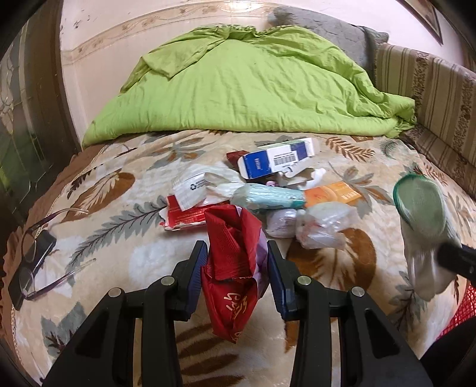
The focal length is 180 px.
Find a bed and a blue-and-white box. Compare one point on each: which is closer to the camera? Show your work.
Bed: pixel (119, 256), depth: about 17.8 cm
Blue-and-white box: pixel (277, 159), depth: about 25.1 cm
Compare the depths: 17.8 < 25.1
Closer to the camera: bed
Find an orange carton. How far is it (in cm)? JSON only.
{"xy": [333, 193], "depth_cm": 23.4}
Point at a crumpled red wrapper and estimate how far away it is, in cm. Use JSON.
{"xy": [232, 268], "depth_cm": 10.0}
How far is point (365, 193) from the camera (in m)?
0.267
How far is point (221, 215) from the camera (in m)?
0.112
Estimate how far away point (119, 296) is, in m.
0.062
